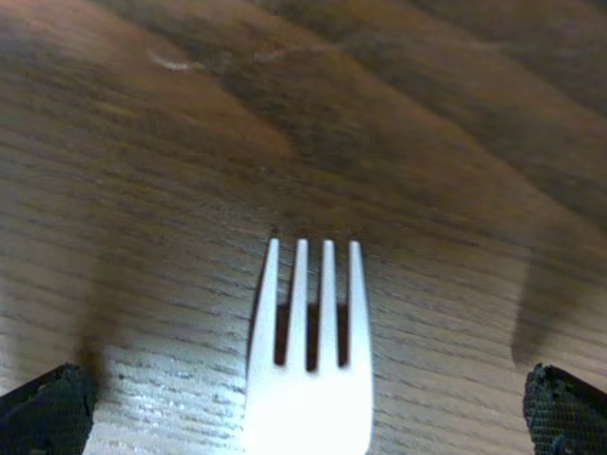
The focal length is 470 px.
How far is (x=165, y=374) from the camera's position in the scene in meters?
0.099

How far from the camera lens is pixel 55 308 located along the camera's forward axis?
0.302ft

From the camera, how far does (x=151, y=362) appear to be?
0.320 feet

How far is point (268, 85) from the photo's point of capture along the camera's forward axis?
81 millimetres

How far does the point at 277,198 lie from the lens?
8.8 centimetres

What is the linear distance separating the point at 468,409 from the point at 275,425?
45 mm

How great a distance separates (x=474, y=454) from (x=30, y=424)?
97 mm

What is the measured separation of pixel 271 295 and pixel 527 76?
63 millimetres

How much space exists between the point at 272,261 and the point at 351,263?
0.051 ft

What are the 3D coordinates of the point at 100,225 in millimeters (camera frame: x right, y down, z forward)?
(-38, 0, 87)

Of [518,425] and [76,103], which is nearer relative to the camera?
[76,103]

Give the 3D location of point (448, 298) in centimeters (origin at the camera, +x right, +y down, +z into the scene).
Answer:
(3.0, 1.5, 9.7)

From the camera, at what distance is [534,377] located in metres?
0.098

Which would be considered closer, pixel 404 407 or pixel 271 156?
pixel 271 156

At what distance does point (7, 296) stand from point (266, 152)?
5.9cm

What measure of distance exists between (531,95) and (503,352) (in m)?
0.055

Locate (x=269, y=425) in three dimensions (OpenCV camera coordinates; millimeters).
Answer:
(-7, 44, 103)

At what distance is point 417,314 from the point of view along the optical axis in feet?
0.321

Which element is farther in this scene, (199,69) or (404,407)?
(404,407)

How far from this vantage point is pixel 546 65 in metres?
0.082

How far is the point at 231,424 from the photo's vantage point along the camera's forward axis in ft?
0.342
